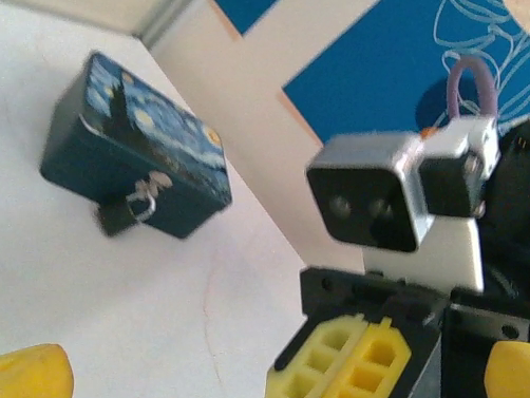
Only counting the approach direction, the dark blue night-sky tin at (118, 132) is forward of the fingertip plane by 28.4 cm.
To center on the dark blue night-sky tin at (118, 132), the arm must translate left.
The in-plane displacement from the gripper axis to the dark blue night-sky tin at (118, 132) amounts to 13.8 cm to the left and 3.0 cm down.
